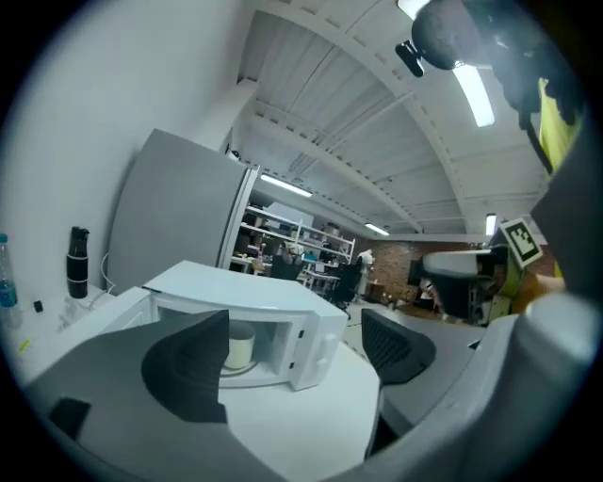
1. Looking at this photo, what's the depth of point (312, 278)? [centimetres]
345.7 centimetres.
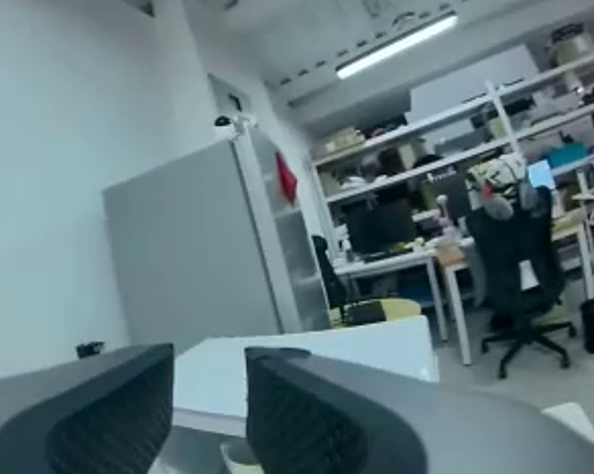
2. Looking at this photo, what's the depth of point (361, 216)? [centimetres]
312.4 centimetres.
